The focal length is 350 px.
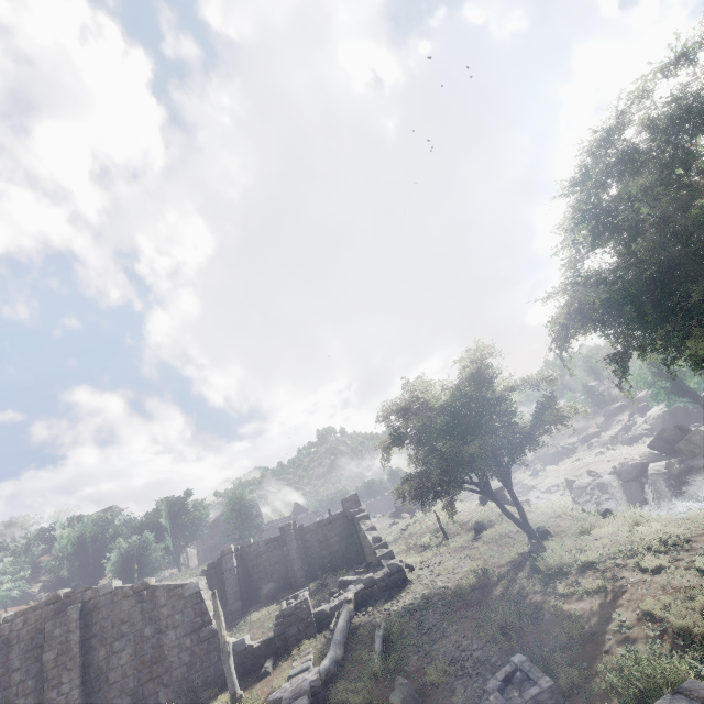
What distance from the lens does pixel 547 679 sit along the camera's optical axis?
760 centimetres

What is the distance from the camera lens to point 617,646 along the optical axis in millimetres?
7980

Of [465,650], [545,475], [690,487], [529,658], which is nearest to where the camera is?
[529,658]

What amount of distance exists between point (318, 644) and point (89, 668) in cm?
959

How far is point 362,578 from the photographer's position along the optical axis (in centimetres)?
1723

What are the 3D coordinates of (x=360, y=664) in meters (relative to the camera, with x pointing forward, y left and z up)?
(11.89, -0.28, -10.57)

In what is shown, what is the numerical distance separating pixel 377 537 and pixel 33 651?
15.8 m

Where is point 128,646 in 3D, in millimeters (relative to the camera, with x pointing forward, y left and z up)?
(15086, 9594, -12611)

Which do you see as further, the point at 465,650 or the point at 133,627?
the point at 133,627

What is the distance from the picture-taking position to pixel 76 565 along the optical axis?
4569cm

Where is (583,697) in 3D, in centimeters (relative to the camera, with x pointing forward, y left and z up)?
(711, -467, -698)

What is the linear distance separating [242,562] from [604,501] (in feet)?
135

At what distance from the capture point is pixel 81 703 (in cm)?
1389

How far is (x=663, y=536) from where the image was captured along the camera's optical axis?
11.7 m

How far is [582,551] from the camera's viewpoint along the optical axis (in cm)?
1288

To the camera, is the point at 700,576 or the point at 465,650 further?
the point at 465,650

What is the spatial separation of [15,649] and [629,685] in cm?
2189

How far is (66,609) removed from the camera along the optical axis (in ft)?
50.0

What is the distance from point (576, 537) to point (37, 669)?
23.7 m

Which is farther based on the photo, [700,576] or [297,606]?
[297,606]

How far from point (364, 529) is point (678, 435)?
43557 mm

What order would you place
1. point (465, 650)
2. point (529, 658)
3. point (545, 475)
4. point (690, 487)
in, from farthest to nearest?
point (545, 475) > point (690, 487) > point (465, 650) > point (529, 658)

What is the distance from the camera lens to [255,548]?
25312 millimetres
